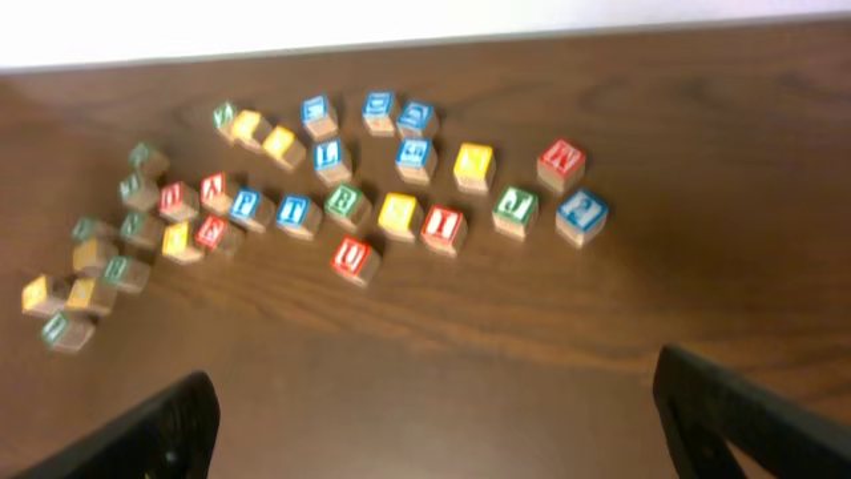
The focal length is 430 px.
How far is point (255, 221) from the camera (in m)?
0.45
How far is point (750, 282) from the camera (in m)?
0.32
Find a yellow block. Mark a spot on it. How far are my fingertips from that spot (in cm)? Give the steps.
Where the fingertips would meet: at (420, 395), depth ≈ 9.5 cm
Yellow block: at (474, 153), depth ≈ 39.7 cm
Forward = object depth - fingertip depth = 39.7 - 9.5 = 30.2 cm
Right of the fingertips ≈ 4.9 cm
Down from the fingertips ≈ -11.2 cm
Total distance = √(forward² + right² + down²) = √(30.2² + 4.9² + (-11.2)²) = 32.6 cm
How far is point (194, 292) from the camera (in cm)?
46.1
